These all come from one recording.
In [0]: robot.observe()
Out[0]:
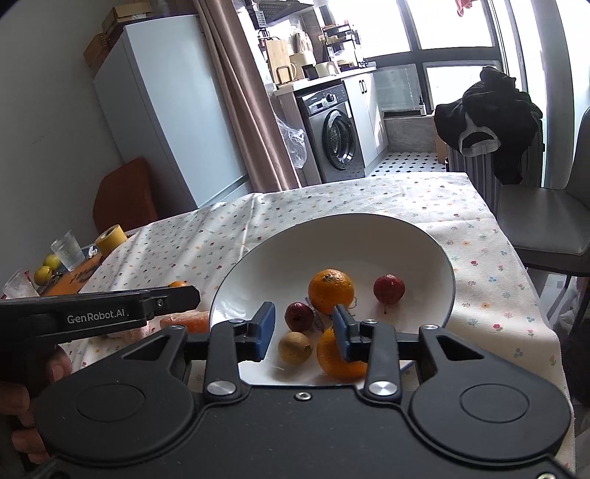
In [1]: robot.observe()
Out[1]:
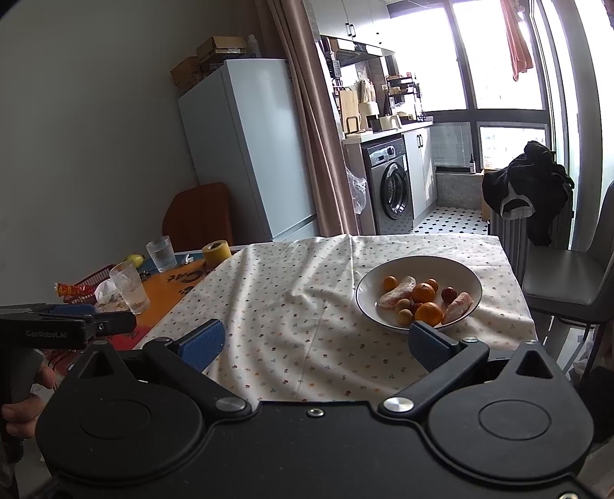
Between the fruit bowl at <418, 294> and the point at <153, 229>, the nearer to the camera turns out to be the fruit bowl at <418, 294>.
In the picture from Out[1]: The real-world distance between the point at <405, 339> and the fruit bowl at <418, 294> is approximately 8.1 centimeters.
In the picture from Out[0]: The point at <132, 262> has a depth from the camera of 45.2 centimeters.
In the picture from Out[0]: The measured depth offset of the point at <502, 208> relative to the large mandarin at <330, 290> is 54.2 centimeters.
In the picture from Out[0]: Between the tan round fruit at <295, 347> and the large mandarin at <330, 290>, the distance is 5.4 centimeters.
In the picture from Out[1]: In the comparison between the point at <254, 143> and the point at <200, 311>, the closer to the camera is the point at <200, 311>.
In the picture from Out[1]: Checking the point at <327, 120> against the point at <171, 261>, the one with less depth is the point at <171, 261>.
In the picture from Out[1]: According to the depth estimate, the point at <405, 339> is 39.4 centimeters from the camera.
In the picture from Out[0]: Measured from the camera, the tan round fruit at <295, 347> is 19.1 centimeters away.
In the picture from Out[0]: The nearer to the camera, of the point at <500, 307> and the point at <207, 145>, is the point at <500, 307>.
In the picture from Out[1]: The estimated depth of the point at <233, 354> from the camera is 43.1 centimeters.
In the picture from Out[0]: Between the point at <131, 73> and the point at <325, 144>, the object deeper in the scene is the point at <325, 144>.
